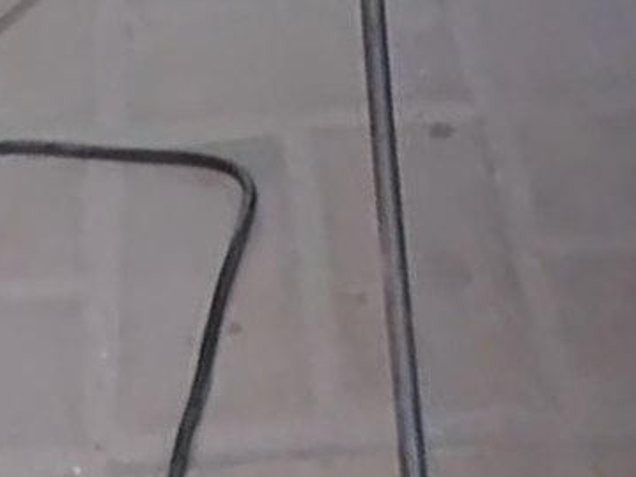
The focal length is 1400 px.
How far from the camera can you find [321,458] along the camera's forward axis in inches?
24.62

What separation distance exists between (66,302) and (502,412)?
22.2 centimetres

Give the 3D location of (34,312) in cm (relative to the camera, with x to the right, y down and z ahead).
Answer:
(-14.2, 3.7, 69.7)

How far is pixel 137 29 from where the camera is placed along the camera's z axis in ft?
2.72

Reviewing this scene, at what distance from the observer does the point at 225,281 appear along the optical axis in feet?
2.25

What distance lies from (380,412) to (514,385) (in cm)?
6.2

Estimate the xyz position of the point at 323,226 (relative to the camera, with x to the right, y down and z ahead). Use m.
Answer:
(0.002, -0.006, 0.710)

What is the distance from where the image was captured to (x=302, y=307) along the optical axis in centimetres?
68.2

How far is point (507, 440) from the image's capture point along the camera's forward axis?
627 mm

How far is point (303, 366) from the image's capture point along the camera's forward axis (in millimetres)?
661

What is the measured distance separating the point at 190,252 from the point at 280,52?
160 millimetres

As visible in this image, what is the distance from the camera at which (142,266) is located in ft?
2.32

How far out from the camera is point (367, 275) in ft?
2.29

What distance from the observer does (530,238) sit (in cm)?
71.1

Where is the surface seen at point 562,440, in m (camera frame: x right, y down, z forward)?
(0.107, 0.089, 0.629)
